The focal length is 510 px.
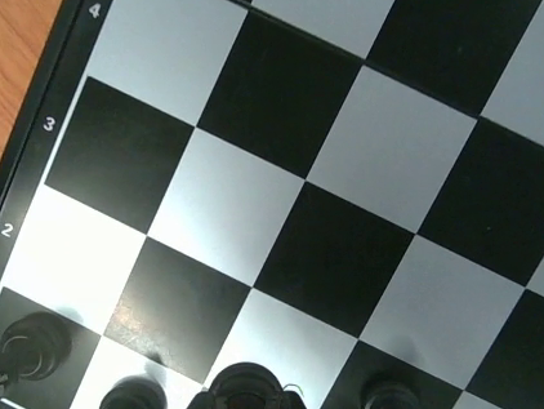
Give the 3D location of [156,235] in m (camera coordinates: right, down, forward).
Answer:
(-0.031, 0.008, 0.134)

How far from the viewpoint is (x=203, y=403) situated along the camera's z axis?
8.2 cm

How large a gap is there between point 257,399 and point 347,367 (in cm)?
4.9

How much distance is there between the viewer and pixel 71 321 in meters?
0.137

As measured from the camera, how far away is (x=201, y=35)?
13.0cm

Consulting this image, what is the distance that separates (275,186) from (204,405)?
65 millimetres

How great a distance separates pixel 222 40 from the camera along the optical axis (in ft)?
0.426

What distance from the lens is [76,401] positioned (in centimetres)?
13.9

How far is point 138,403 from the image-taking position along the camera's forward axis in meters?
0.131

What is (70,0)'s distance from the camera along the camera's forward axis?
0.131 meters

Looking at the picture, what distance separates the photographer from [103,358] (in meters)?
0.137

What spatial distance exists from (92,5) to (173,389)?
0.105 metres

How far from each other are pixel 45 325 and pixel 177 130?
6.5 cm

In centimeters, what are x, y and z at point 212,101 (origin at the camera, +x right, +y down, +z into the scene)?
(-1.6, -2.6, 13.1)

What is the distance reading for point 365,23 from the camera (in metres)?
0.129

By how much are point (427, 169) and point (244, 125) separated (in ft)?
0.156

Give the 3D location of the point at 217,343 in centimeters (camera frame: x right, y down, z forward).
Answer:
(-1.5, 3.8, 13.6)

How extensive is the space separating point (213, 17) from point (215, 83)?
0.053 feet
